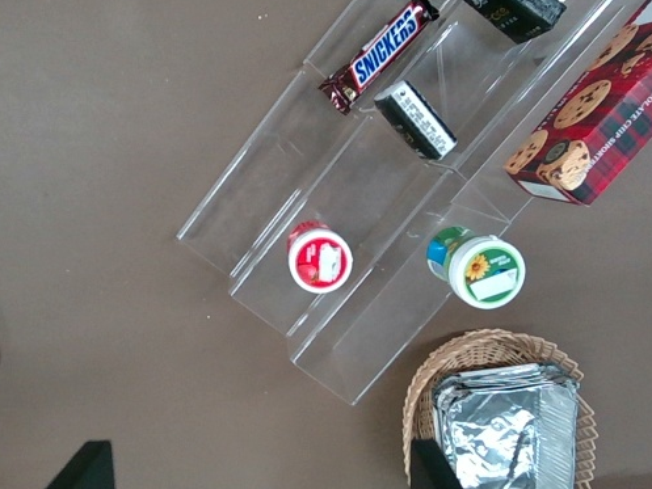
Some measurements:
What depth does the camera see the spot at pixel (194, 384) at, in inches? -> 24.0
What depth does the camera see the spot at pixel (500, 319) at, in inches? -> 24.9
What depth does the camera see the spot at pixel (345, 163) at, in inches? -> 22.8
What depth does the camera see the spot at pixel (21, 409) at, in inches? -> 23.4
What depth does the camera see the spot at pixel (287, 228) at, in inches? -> 22.4
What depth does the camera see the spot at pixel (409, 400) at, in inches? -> 23.4
